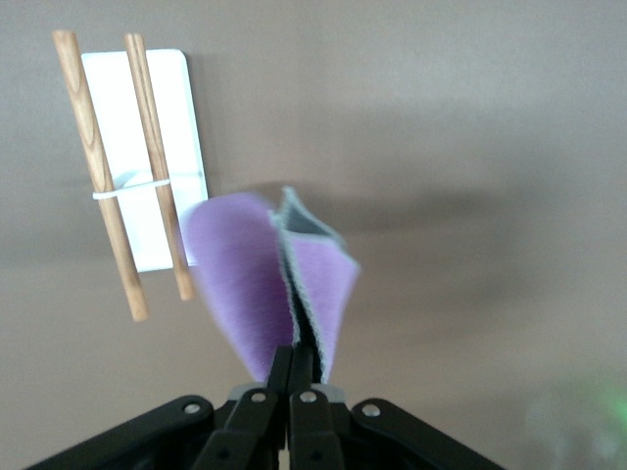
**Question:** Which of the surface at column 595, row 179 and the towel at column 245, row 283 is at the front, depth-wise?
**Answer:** the towel at column 245, row 283

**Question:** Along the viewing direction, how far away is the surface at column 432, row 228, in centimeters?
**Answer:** approx. 52.1 cm

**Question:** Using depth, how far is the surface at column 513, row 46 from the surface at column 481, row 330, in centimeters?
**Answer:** approx. 40.3 cm

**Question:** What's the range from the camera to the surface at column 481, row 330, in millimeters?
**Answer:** approx. 594 mm

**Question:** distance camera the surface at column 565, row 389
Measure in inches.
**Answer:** approx. 26.5 in

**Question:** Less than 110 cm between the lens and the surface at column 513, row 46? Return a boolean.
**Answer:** true

